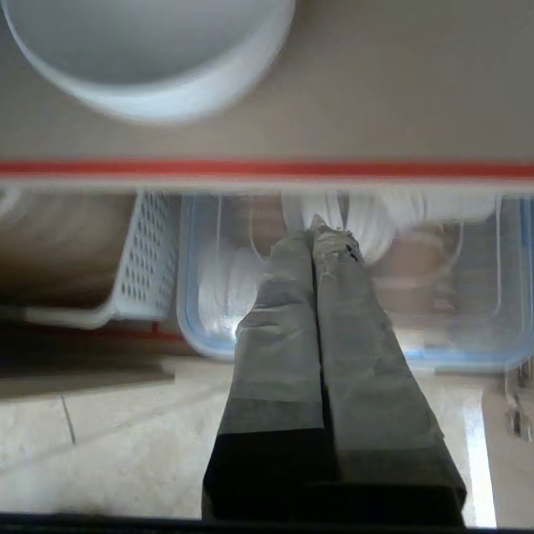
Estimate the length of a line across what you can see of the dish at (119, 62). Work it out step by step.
True size ~ 9.2 cm
Edge pixels: (29, 62), (272, 62)
Size in the image = 272 - 29 = 243 px
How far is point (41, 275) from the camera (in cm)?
49.6
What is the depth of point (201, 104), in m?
0.187
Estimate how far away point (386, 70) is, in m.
0.232
